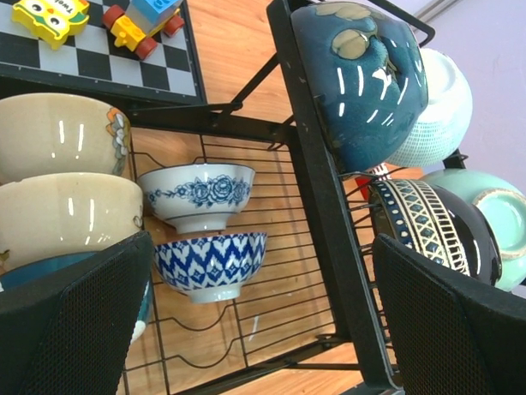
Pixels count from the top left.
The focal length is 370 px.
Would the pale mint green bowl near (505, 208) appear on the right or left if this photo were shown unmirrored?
right
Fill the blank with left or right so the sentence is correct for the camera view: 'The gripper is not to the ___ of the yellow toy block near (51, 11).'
left
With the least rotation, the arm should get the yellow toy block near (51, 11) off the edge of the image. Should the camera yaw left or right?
right
